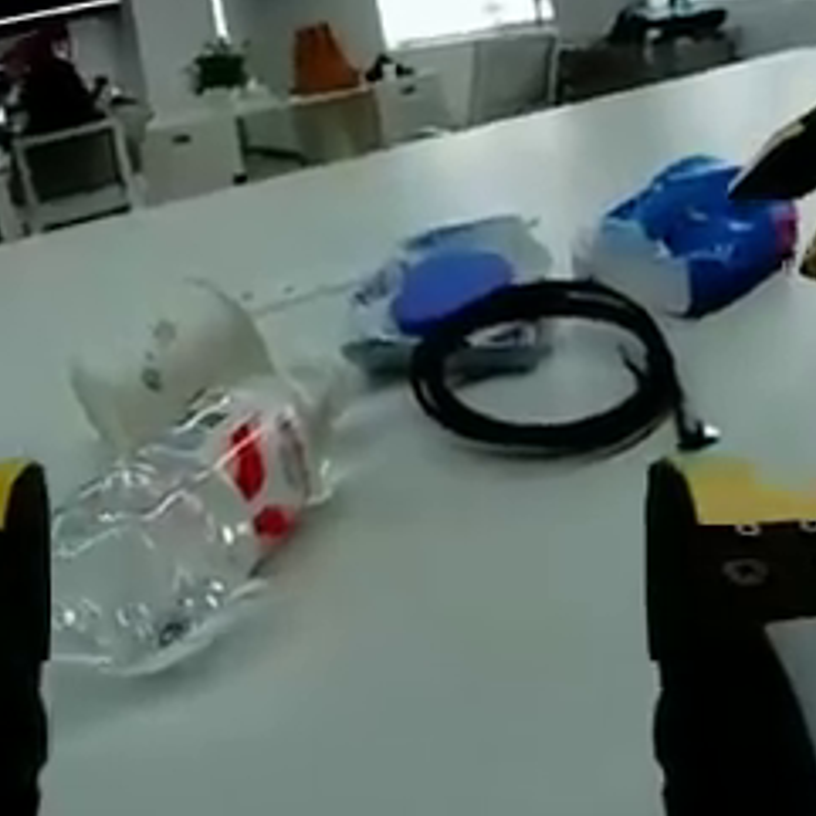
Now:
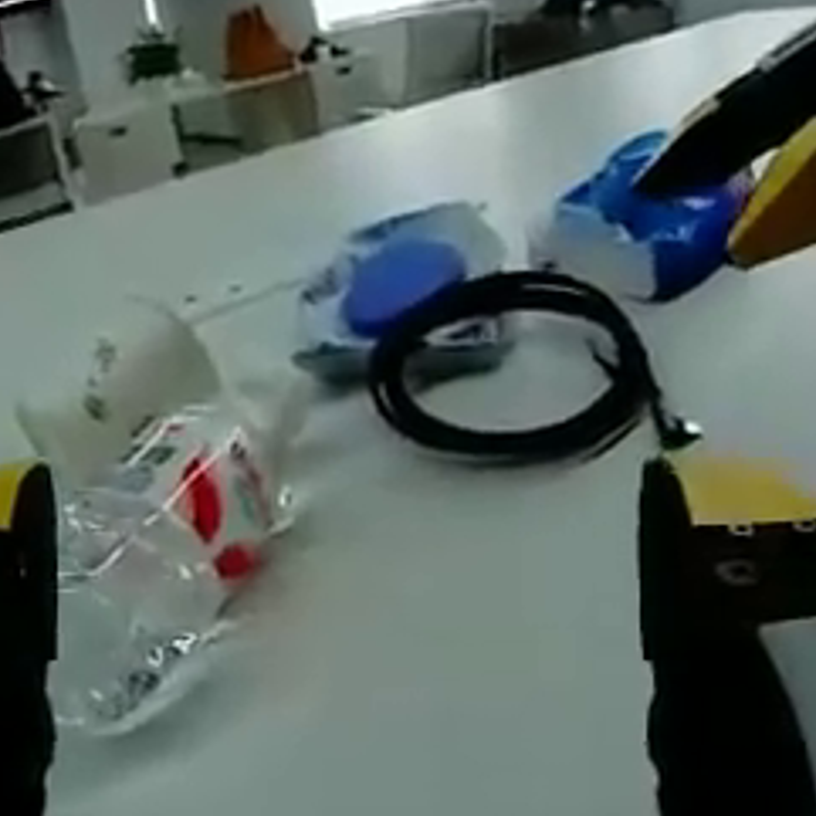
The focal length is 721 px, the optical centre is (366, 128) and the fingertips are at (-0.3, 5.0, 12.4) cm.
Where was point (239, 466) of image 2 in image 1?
[284, 436]
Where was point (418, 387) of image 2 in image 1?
[458, 383]
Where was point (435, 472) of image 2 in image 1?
[469, 459]
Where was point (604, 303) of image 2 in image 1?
[639, 313]
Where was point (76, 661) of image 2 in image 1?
[117, 599]
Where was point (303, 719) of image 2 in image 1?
[323, 672]
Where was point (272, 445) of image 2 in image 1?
[315, 424]
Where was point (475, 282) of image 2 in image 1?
[521, 288]
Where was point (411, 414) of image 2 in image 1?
[450, 406]
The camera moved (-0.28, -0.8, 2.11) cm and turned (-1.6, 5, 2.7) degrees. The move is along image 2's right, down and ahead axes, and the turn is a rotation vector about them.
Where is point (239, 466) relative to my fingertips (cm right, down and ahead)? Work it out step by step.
Match in image 1: (284, 436)
Lens distortion: too large to triangulate
Depth ≈ 22.9 cm
Right of the camera ≈ -4.4 cm
Down from the camera ≈ 11.8 cm
From the fingertips = (right, down, depth) - fingertips = (-4.4, 11.8, 22.9) - (-0.3, 5.0, 12.4) = (-4.1, 6.8, 10.5) cm
Would the fingertips close on that exact spot? no
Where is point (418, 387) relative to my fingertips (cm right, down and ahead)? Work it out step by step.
Match in image 1: (458, 383)
Lens distortion: small
With the camera's turn undone = (458, 383) rotated by (1.6, -5, -2.7) degrees = (405, 356)
Shift in y = 356 - 387 = -31 px
Pixels from centre = 356 - 128 = 228 px
Depth = (focal length × move down - pixels from centre × move ahead) / shift = (721 × (-0.8) - 228 × 2.11) / (-31) = (-576.8 - 481.08) / (-31) = -1057.88 / (-31) = 34.1 cm
Right of the camera ≈ 2.6 cm
Down from the camera ≈ 12.9 cm
From the fingertips = (right, down, depth) - fingertips = (2.6, 12.9, 34.1) - (-0.3, 5.0, 12.4) = (2.9, 7.9, 21.7) cm
Would the fingertips close on that exact spot? no
